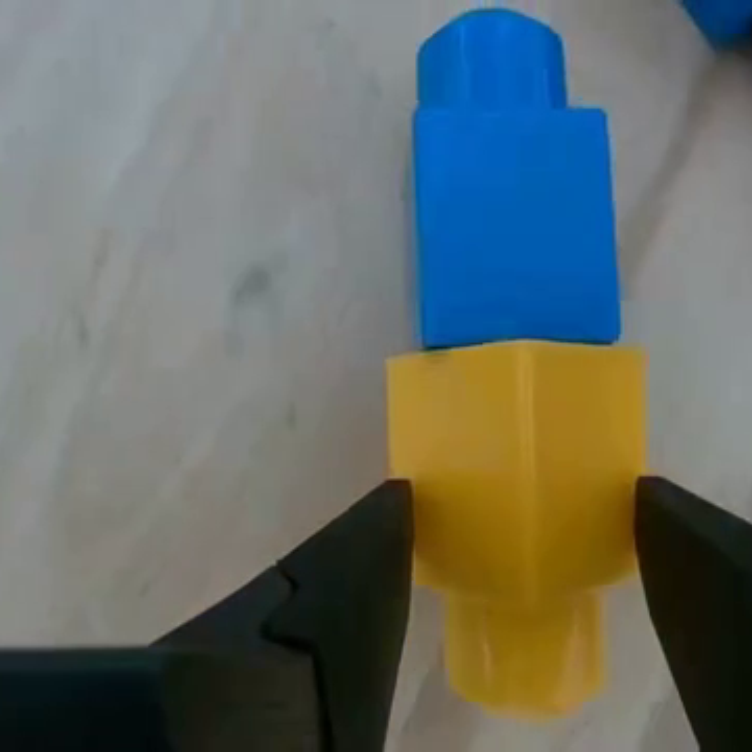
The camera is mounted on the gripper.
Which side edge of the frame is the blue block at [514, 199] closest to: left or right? right
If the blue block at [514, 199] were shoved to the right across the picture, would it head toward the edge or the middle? the edge
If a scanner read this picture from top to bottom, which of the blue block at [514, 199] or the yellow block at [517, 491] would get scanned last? the yellow block
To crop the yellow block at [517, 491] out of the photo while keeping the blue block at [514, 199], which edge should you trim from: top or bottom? bottom
